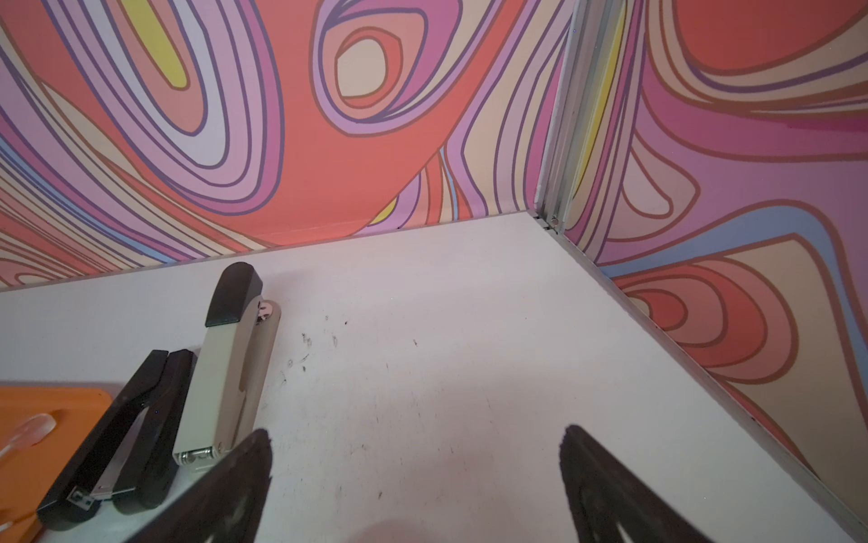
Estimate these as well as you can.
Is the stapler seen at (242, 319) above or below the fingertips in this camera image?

above

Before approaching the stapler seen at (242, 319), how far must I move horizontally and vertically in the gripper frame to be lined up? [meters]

left by 0.141 meters, down by 0.051 meters

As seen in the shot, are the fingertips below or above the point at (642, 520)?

above

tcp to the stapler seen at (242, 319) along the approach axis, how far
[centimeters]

13.4 centimeters

